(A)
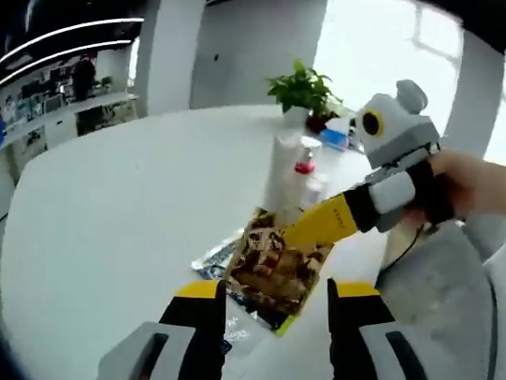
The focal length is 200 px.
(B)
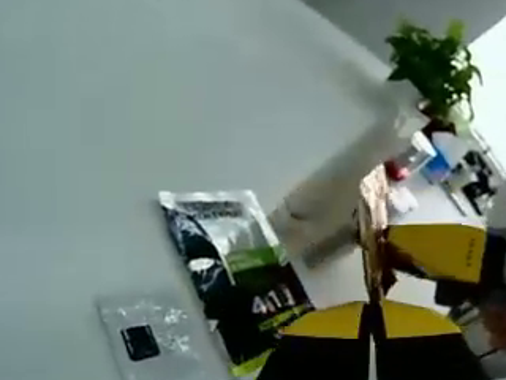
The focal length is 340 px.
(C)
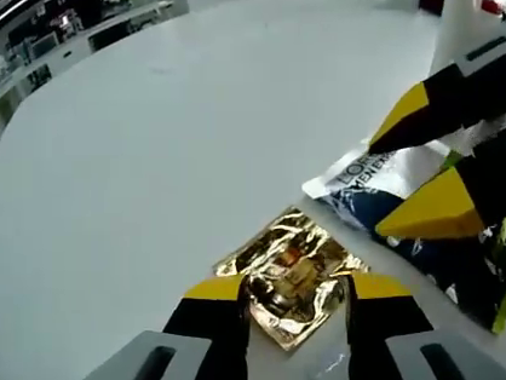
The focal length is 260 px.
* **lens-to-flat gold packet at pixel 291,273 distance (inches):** 5.3
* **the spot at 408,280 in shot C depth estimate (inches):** 4.6
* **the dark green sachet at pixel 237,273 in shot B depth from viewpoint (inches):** 11.2
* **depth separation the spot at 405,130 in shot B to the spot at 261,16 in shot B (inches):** 18.8
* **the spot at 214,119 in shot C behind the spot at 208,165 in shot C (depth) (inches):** 1.7
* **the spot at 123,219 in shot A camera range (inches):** 12.5
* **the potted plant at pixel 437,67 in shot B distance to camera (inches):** 35.3
